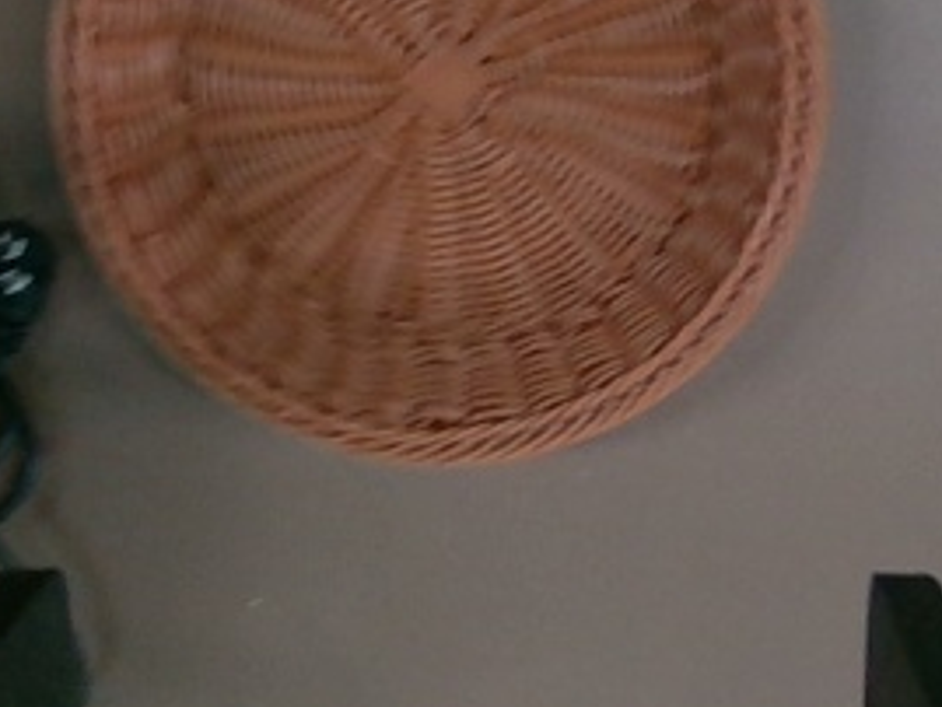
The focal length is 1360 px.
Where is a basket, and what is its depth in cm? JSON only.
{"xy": [442, 54], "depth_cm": 55.0}
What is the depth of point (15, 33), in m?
0.57
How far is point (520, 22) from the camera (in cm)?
54.5
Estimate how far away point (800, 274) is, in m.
0.57
